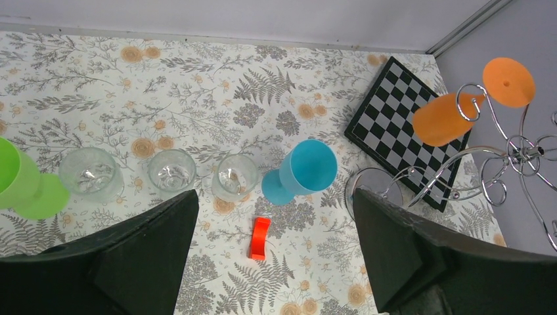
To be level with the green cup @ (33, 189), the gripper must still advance 12.0 cm.
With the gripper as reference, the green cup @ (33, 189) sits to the left.
